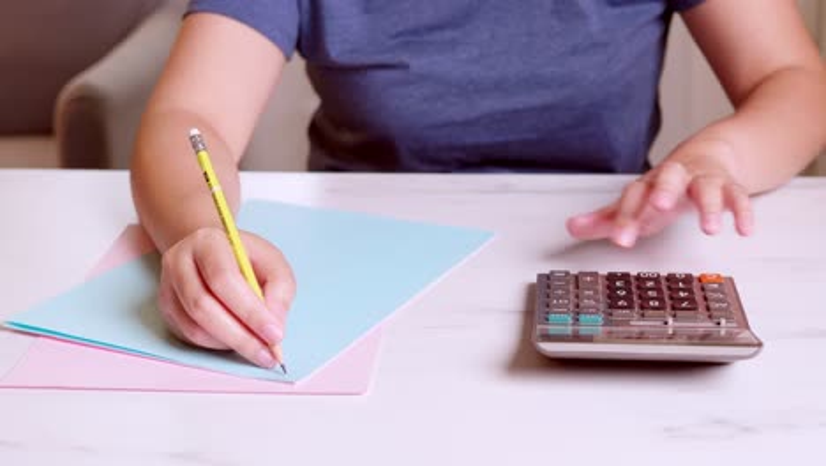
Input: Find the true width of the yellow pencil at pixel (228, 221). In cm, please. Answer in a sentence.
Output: The width across the yellow pencil at pixel (228, 221) works out to 0.8 cm.
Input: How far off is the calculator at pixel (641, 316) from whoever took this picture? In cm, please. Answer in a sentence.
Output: The distance from the camera to the calculator at pixel (641, 316) is 117.9 cm.
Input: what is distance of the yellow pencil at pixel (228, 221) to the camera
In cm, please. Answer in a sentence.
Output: Along the camera's viewing axis, the yellow pencil at pixel (228, 221) is 121.3 cm out.
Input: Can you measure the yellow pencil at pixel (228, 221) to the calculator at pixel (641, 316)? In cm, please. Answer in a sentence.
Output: The real-world distance between the yellow pencil at pixel (228, 221) and the calculator at pixel (641, 316) is approximately 28.4 cm.
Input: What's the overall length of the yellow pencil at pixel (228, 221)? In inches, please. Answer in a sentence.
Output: Judging from the image, the yellow pencil at pixel (228, 221) is about 7.0 in long.
